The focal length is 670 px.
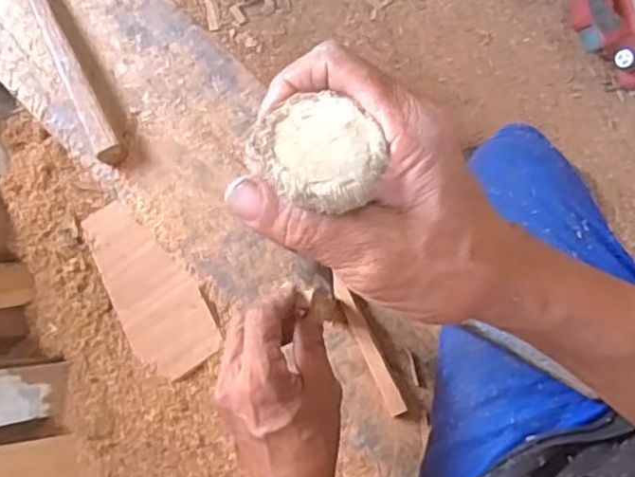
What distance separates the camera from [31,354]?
1.075 metres

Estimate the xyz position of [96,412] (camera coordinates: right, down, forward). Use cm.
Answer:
(-32.0, 24.4, 102.5)

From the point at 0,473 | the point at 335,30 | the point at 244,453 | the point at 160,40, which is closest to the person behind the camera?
the point at 244,453

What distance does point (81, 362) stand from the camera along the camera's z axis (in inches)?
41.40

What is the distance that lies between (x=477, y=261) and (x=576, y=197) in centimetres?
34.5

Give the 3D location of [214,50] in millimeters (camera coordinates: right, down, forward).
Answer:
(-105, -194, 663)

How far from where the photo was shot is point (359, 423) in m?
0.612

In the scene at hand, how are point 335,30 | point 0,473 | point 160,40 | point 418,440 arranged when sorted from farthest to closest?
point 335,30
point 0,473
point 160,40
point 418,440

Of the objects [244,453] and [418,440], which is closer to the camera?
[244,453]

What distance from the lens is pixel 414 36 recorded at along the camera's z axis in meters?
1.264

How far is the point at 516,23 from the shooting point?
1232 mm

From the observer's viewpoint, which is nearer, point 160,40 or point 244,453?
point 244,453

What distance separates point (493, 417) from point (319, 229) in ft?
0.972

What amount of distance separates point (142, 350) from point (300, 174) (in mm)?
886

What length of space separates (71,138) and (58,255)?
0.480 m

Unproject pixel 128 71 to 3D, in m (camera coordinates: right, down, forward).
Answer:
(-0.193, -0.173, 0.670)

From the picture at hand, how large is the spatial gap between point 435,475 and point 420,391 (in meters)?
0.092

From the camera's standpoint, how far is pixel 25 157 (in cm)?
115.1

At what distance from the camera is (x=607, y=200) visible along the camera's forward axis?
1207 millimetres

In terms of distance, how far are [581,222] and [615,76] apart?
791mm

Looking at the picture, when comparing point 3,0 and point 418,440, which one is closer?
point 418,440

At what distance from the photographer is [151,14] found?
67.3cm

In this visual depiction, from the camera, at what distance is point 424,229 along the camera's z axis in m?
0.256
